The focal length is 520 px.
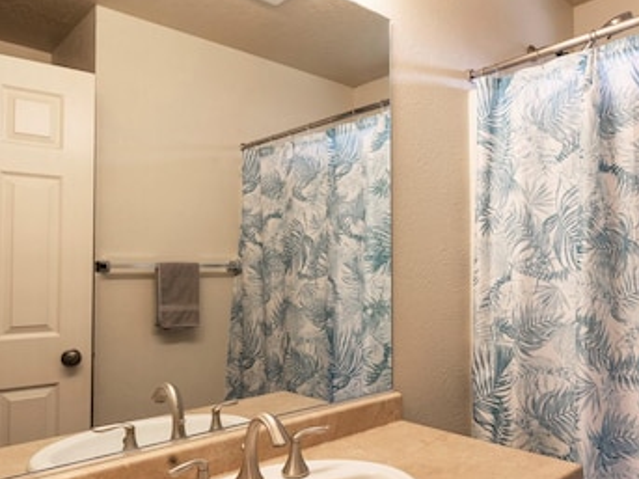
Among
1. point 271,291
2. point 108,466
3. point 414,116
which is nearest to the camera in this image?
point 108,466

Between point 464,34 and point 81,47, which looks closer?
point 81,47

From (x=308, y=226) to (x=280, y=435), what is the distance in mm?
590

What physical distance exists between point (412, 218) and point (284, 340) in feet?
1.71

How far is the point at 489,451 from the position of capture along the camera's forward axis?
1.09 metres

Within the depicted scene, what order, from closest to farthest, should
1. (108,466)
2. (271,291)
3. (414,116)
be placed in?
(108,466)
(271,291)
(414,116)

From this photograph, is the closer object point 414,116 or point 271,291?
point 271,291

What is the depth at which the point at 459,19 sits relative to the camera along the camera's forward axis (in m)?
1.62

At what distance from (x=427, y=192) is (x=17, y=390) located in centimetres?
109

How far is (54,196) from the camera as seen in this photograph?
1003mm

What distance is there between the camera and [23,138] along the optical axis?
97 centimetres

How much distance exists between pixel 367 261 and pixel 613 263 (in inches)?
26.5

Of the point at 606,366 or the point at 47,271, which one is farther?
the point at 606,366

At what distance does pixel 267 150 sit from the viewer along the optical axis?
1.27 m

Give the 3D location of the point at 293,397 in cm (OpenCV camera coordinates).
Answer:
(-5, 38, 125)

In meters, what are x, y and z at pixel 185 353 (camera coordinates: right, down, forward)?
(-0.27, 0.24, 1.14)

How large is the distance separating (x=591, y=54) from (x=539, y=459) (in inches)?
42.0

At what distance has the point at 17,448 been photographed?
0.95m

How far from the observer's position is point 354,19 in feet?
4.57

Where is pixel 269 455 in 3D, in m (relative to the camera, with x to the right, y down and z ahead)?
(-0.10, 0.47, 1.13)

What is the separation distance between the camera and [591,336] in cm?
129

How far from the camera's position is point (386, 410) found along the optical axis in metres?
1.35

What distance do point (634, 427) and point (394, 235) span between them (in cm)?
82
